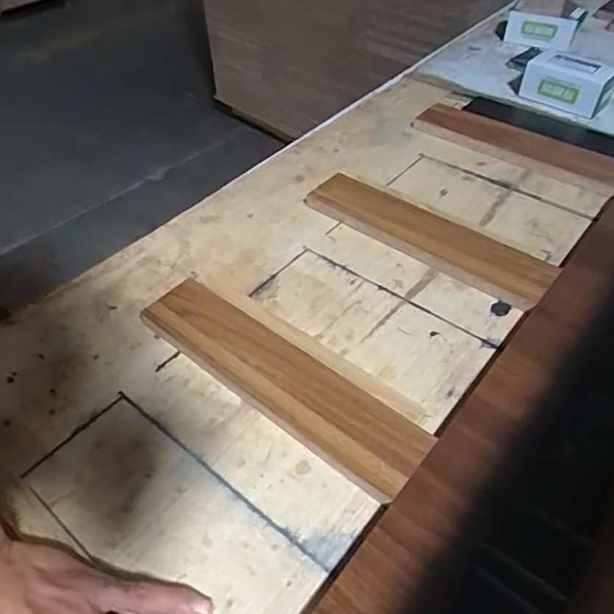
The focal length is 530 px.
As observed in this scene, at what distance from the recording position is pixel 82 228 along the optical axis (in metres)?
1.981

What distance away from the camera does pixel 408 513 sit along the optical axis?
34.8cm

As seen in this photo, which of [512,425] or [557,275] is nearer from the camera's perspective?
[512,425]

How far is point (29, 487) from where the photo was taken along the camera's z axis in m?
0.373

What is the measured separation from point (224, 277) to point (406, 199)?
228 mm

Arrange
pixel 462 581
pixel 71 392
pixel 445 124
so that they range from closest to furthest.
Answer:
pixel 462 581 < pixel 71 392 < pixel 445 124

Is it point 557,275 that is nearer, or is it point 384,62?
point 557,275

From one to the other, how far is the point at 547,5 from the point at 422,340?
2.689 ft

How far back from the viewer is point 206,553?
34.4 cm

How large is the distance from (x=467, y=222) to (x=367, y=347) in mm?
209

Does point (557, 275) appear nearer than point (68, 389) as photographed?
No

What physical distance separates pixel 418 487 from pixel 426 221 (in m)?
0.303

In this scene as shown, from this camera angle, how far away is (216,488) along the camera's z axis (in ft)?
1.227

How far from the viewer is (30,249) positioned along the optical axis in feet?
6.140

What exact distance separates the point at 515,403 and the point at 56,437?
0.355 metres

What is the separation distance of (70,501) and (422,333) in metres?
0.311

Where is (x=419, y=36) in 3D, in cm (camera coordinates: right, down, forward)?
(33.6, -80.9, 157.1)

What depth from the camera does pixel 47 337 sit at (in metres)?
0.469

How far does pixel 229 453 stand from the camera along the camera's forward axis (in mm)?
393

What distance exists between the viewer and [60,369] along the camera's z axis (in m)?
0.450

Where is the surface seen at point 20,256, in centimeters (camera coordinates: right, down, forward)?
(-102.1, -18.0, 187.2)

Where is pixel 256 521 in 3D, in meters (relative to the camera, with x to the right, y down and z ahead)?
(-0.034, 0.146, 0.357)

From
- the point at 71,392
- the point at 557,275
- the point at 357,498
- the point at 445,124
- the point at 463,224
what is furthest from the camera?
the point at 445,124
